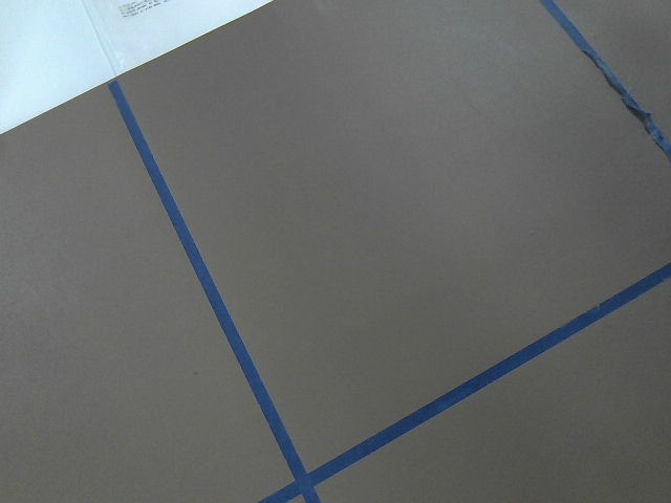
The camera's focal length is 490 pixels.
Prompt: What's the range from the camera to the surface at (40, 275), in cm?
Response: It's 41.7 cm away.

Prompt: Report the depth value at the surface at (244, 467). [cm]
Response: Approximately 37.1 cm.

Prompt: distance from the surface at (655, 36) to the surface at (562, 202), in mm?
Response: Around 194 mm, point to point.

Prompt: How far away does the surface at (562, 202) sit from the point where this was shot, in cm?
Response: Estimated at 41.2 cm.

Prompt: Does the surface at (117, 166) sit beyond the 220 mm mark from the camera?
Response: Yes

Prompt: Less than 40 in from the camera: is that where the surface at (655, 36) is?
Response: Yes

